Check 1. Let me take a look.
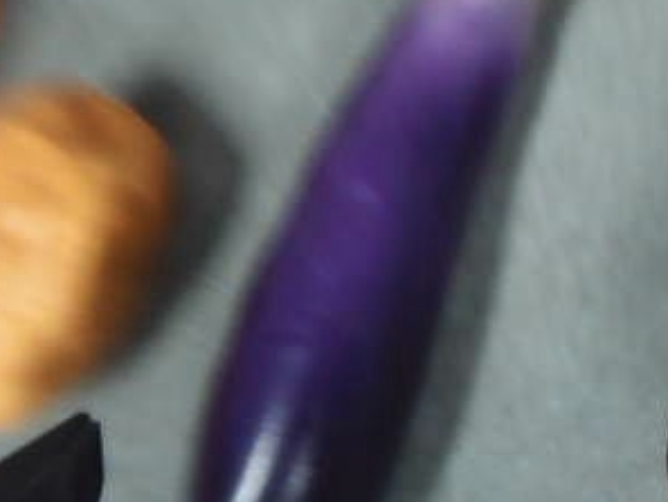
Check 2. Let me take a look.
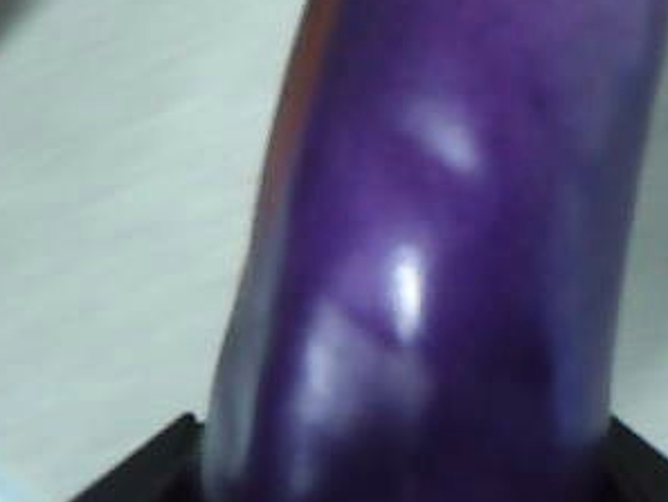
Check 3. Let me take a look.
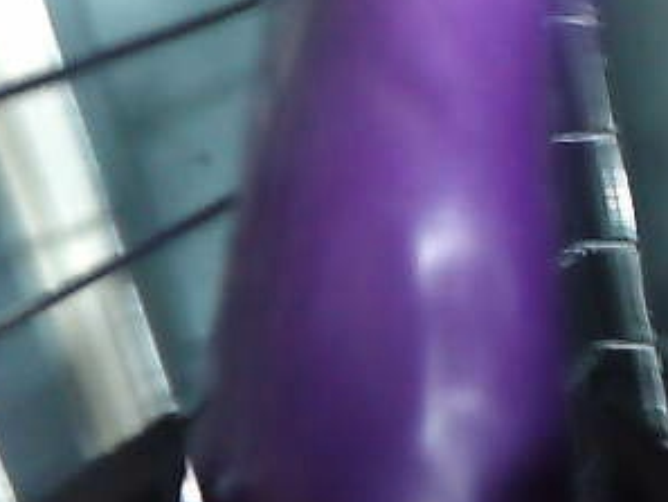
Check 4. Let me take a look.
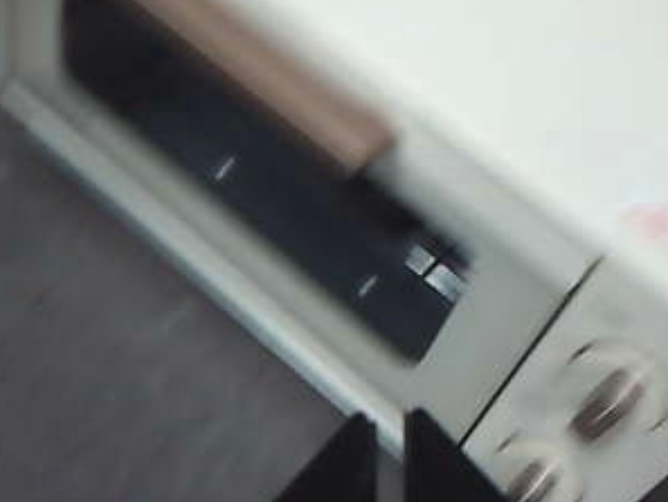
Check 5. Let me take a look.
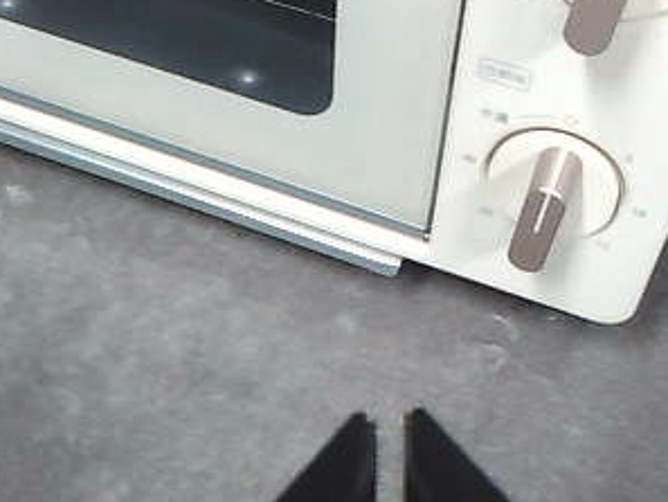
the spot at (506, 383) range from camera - 318 millimetres
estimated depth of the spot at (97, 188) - 365 millimetres
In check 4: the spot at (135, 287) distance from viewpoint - 513 millimetres
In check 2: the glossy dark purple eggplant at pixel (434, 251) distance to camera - 82 millimetres
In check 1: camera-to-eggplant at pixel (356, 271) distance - 231 millimetres
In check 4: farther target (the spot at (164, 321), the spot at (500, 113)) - the spot at (164, 321)
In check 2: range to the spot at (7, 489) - 275 millimetres
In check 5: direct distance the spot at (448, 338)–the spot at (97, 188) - 136 millimetres
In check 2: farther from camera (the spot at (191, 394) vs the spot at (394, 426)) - the spot at (191, 394)
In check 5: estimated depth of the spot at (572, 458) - 303 millimetres
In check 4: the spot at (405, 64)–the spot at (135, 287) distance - 217 millimetres
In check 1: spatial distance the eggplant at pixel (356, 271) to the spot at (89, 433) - 115 millimetres
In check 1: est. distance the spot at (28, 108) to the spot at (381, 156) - 93 millimetres
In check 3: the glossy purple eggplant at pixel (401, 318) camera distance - 93 millimetres
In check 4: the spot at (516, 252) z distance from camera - 351 millimetres
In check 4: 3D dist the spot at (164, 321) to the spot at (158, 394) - 41 millimetres
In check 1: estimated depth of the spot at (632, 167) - 253 millimetres
